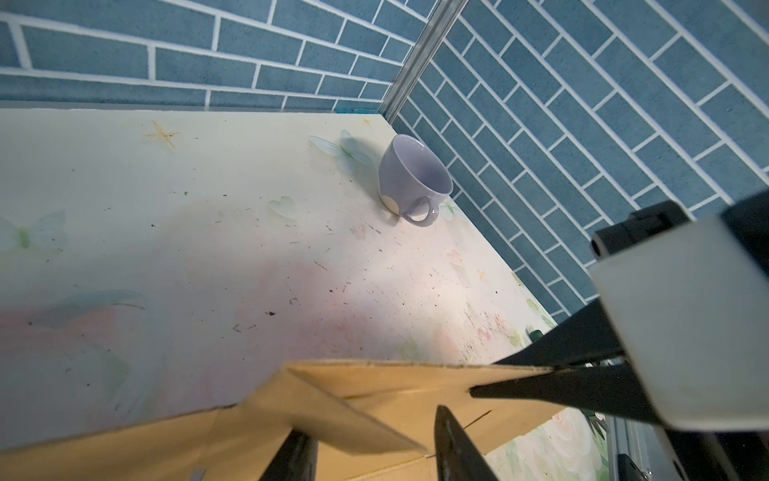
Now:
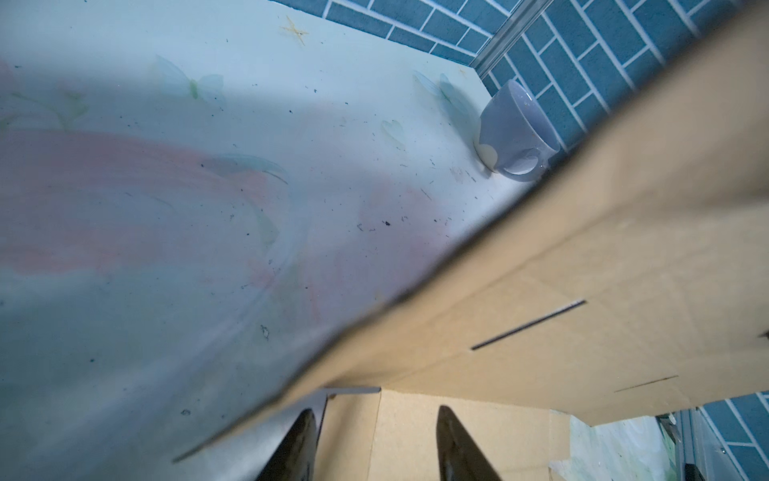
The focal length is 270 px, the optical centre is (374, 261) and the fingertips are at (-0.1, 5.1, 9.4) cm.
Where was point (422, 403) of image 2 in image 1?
out of view
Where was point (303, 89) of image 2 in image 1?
[171, 195]
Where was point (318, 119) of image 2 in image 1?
[188, 223]
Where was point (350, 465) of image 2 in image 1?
out of view
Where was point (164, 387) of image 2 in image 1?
out of view
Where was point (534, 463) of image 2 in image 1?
out of view
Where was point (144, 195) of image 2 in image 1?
out of view
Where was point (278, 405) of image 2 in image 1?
out of view
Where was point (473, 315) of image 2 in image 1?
out of view
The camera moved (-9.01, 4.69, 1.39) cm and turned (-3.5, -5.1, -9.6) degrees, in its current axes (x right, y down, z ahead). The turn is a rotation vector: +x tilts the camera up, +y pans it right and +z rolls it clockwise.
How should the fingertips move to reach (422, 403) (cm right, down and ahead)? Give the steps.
In image 1: out of view, so can't triangulate
Estimated depth: about 15.6 cm
Right of the camera: about 2.8 cm
Down from the camera: about 7.6 cm
From the fingertips = (right, down, depth) - fingertips = (2.8, 7.6, 15.6) - (-0.1, 5.1, 9.4) = (2.9, 2.5, 6.2) cm
Would the fingertips close on that exact spot? no
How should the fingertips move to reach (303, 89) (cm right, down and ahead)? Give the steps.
In image 1: (171, 195)
Lens distortion: small
With the camera's turn undone = (171, 195) rotated by (3.5, 5.1, 9.6) degrees = (217, 152)
Parallax in x = 217 - 303 = -86 px
Pixels from centre = 217 - 374 = -157 px
Depth = (focal length * move right - pixels from centre * move ahead) / parallax = (270 * (-9.01) - (-157) * 1.39) / (-86) = (-2432.7 - (-218.23)) / (-86) = -2214.47 / (-86) = 25.7 cm
Right of the camera: about -6.7 cm
Down from the camera: about -15.4 cm
From the fingertips = (right, down, depth) - fingertips = (-6.7, -15.4, 25.7) - (-0.1, 5.1, 9.4) = (-6.6, -20.5, 16.3) cm
Would the fingertips close on that exact spot? no
